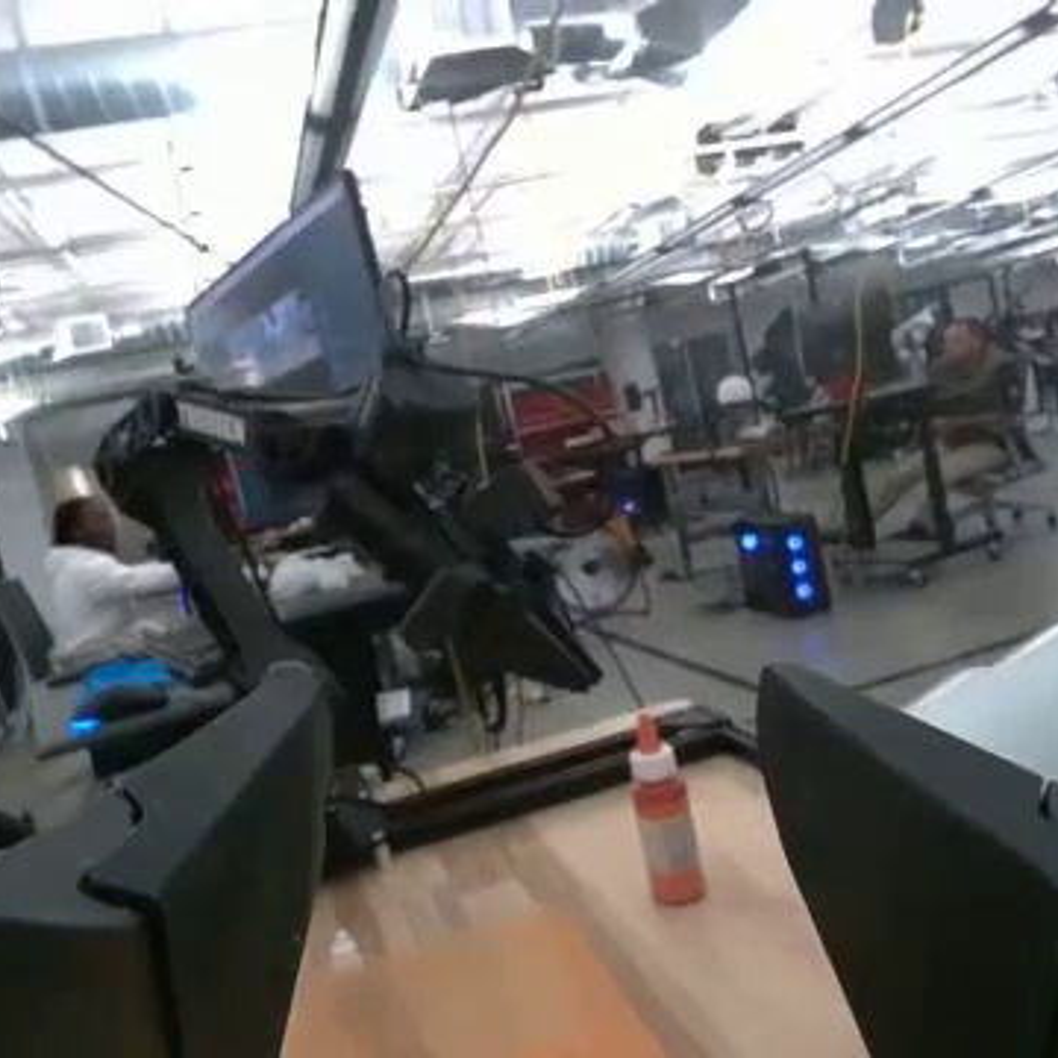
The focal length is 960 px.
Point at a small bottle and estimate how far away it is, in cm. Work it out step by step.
Location: (665, 821)
Opposite edges: (643, 715), (681, 903)
Apparent span = √((681 − 643)² + (903 − 715)²) = 192 px
Actual span ≈ 11.5 cm
Depth = focal length × actual span / apparent span = 960 × 11.5 / 192 = 57.5 cm
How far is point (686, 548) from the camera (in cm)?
514.6
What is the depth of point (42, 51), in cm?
365.9
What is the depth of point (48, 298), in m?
4.773
